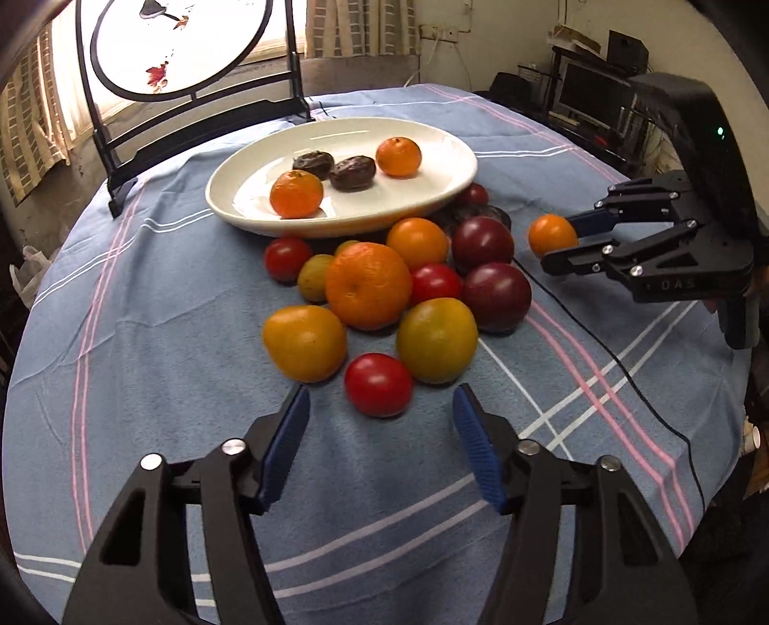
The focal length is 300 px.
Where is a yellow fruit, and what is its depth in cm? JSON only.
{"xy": [305, 339], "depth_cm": 12.6}
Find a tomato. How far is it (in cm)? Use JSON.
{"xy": [378, 382], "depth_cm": 11.8}
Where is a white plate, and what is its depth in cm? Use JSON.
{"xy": [239, 187], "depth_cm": 24.9}
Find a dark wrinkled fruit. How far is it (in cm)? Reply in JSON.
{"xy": [351, 174], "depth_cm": 22.9}
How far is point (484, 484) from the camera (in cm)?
7.4
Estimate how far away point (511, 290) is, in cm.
14.0
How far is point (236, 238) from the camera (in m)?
0.217
